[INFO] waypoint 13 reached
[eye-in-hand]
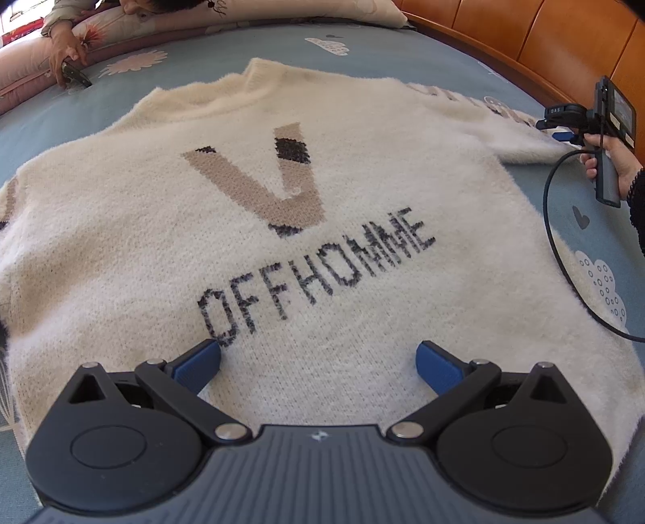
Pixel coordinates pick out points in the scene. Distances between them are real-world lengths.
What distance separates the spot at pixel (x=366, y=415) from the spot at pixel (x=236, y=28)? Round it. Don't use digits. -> eighty-four centimetres
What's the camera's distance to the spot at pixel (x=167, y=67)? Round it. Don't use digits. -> thirty-eight centimetres
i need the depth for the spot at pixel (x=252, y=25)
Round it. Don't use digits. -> fifty-seven centimetres
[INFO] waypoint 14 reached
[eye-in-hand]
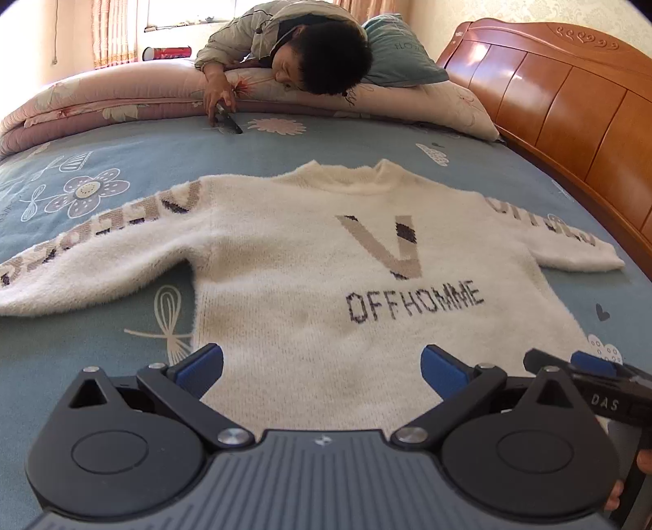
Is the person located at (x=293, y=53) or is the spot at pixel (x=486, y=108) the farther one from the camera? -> the spot at pixel (x=486, y=108)
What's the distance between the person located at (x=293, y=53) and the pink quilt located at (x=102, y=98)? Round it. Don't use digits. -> sixty-three centimetres
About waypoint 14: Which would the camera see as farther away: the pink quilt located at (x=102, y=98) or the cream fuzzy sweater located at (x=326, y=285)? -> the pink quilt
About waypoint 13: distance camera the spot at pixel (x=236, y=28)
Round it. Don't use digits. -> fifty-six centimetres
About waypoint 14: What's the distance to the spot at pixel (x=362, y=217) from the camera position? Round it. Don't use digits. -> forty centimetres
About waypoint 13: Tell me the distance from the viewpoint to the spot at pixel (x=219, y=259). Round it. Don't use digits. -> seventeen centimetres
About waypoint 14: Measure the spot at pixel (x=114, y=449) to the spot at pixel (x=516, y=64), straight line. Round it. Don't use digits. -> one hundred fifty-three centimetres
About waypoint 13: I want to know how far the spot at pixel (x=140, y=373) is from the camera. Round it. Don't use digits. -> eight centimetres
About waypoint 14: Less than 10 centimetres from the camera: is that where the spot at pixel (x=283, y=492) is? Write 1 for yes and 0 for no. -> 1
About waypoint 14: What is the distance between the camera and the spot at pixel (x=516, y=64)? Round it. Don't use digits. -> eighty-seven centimetres
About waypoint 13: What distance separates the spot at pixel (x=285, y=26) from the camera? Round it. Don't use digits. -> fifty-eight centimetres
